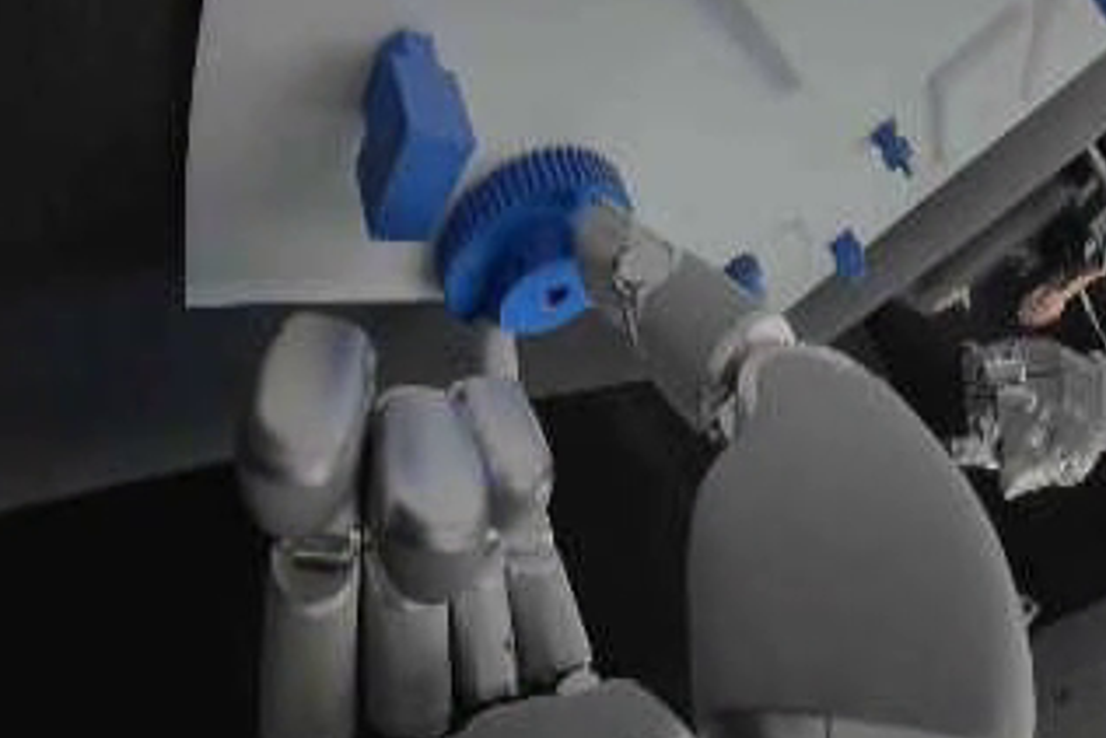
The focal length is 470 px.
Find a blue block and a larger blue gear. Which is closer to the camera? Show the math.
Blue block: at (418, 145), depth ≈ 6.5 cm
Larger blue gear: at (505, 250), depth ≈ 12.7 cm
Comparison: 6.5 < 12.7
Closer: blue block
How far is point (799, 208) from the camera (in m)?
0.218
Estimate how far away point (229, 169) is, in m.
0.073
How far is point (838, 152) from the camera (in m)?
0.184
